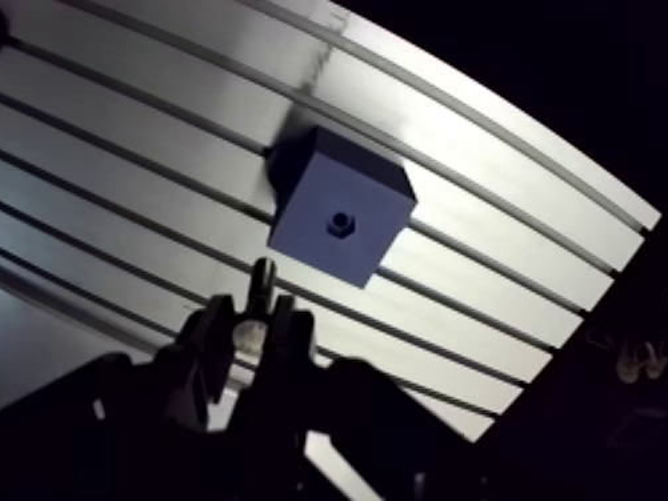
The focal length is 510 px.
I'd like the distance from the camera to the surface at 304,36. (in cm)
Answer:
34
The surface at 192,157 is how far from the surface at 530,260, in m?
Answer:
0.29
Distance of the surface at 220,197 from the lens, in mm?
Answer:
407
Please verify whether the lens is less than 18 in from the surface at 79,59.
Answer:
yes
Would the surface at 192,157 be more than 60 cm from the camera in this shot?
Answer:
no
